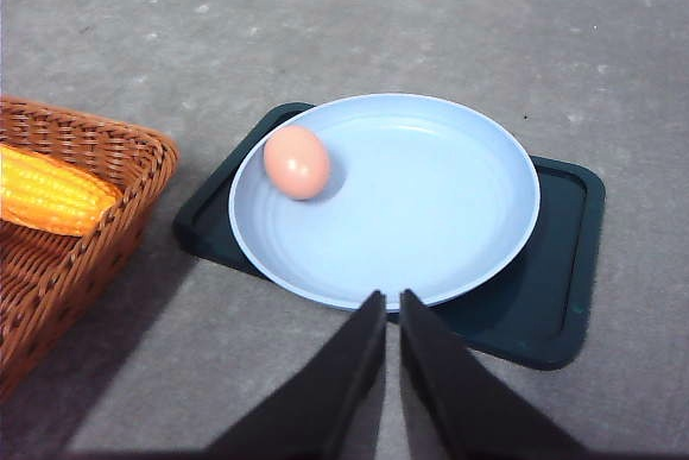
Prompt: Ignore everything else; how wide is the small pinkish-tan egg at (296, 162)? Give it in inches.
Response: 2.0 in

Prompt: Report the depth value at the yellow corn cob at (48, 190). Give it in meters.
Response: 0.328 m

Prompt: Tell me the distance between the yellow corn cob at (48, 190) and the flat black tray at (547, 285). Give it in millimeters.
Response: 308 mm

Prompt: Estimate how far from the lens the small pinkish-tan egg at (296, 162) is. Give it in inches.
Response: 13.8 in

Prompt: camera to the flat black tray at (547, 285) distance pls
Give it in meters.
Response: 0.325 m

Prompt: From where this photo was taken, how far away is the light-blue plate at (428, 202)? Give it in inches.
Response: 14.6 in

